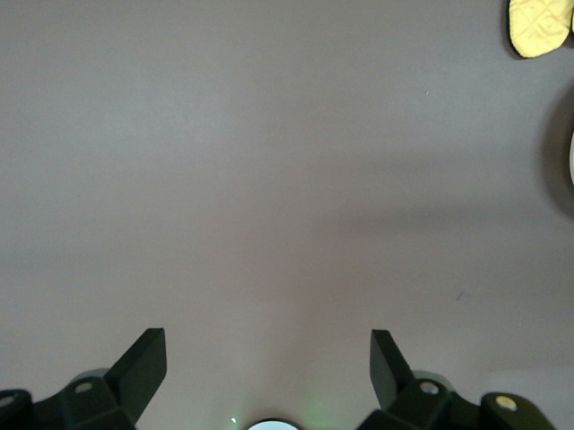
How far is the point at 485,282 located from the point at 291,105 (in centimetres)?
48.6

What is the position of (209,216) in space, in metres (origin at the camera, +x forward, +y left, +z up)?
(0.617, 0.143, 0.005)

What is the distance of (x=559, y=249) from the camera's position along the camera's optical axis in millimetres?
639

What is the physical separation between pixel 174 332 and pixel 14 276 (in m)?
0.311

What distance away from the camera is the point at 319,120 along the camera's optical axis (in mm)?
579

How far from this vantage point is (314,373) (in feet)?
2.275

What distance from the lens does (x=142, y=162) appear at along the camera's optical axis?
1.948 feet

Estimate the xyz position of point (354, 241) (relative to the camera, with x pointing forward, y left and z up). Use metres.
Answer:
(0.631, -0.117, -0.041)

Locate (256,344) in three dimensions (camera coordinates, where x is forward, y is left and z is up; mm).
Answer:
(677, 64, -245)

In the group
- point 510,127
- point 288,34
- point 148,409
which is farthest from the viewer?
point 148,409

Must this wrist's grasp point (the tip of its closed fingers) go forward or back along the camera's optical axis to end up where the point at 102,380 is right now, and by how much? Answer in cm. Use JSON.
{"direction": "back", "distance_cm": 5.7}

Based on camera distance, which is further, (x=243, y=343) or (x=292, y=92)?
(x=243, y=343)

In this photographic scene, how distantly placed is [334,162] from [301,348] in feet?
1.194

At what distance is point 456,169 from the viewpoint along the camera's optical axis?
603 millimetres

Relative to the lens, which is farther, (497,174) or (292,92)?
(497,174)

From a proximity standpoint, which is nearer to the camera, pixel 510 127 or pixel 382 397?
pixel 382 397

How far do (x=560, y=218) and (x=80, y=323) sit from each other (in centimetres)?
92.0

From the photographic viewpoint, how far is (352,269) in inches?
25.33

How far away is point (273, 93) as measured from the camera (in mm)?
567

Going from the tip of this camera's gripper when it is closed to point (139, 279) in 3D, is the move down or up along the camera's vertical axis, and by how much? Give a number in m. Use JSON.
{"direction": "down", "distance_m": 0.050}

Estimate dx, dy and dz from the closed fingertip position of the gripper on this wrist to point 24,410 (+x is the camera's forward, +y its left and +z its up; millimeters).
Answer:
(-67, 64, 8)

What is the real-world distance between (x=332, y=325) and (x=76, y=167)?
0.542 metres

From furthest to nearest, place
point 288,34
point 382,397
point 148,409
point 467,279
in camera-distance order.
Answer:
point 148,409 → point 467,279 → point 288,34 → point 382,397

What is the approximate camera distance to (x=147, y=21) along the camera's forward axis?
0.542 meters

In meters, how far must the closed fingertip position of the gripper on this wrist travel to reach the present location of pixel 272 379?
0.593

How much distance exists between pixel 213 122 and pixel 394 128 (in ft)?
0.997

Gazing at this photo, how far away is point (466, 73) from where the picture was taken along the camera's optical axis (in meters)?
0.566
